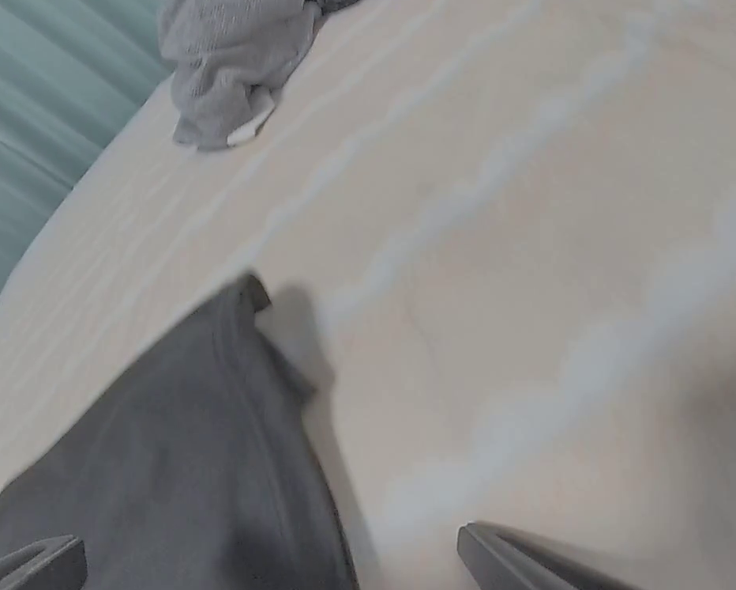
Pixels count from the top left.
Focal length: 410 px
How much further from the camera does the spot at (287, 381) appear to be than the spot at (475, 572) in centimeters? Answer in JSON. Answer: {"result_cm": 5.2}
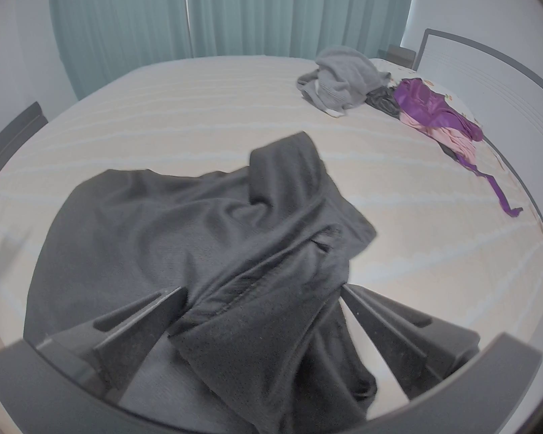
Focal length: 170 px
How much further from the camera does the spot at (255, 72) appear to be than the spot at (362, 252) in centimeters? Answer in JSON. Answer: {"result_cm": 33.5}
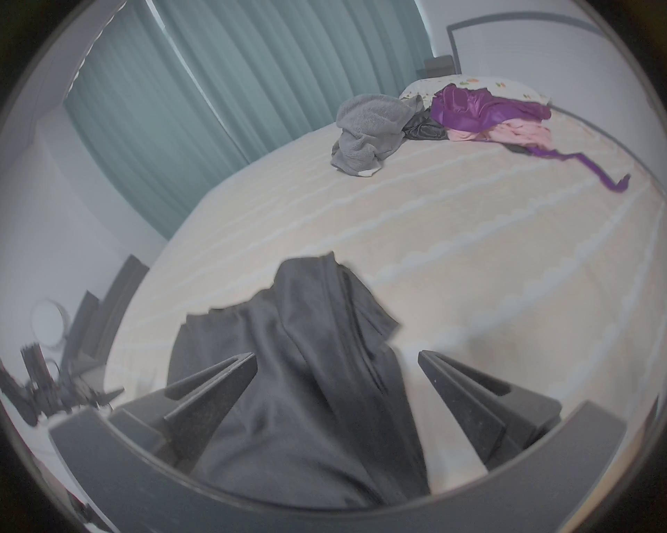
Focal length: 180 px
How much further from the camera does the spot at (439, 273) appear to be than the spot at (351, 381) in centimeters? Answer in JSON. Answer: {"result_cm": 3.5}
